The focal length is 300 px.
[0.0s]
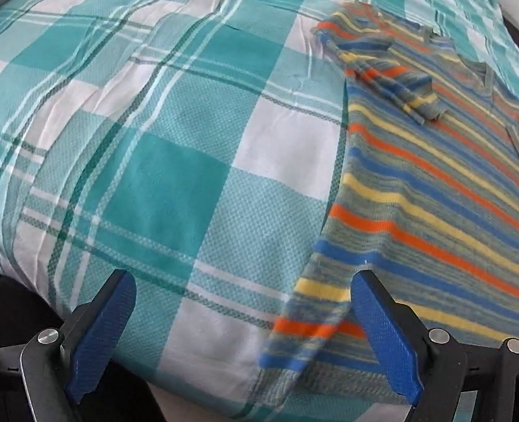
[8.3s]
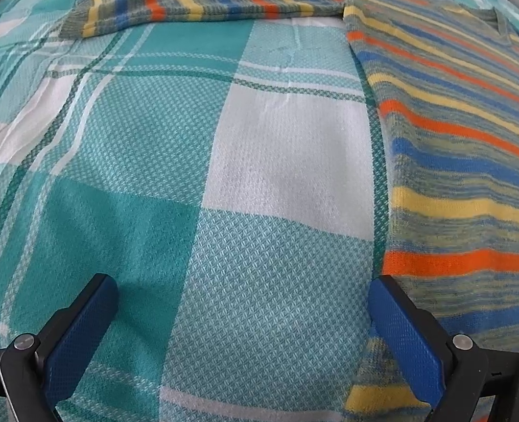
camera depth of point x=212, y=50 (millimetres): 168
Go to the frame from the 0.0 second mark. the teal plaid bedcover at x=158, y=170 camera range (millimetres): 198
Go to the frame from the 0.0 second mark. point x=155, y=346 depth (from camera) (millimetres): 184
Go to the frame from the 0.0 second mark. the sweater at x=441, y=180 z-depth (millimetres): 250
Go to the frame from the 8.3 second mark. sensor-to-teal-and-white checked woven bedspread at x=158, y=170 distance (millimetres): 121
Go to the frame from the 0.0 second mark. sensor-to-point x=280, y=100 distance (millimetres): 249
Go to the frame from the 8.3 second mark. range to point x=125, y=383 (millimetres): 87
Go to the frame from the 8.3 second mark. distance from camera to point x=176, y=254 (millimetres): 107
